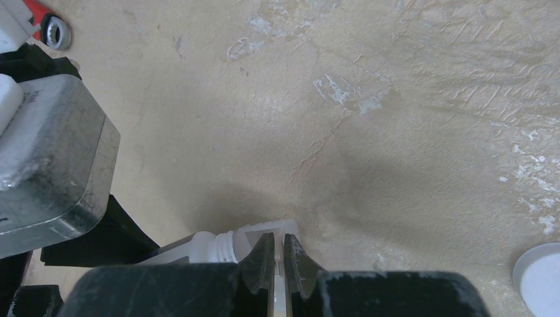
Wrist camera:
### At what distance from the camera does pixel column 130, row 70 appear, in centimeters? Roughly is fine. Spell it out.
Twenty-seven centimetres.

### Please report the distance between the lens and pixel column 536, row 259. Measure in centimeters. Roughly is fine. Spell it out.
Thirteen centimetres.

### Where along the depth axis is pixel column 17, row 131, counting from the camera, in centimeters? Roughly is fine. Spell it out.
Six centimetres.

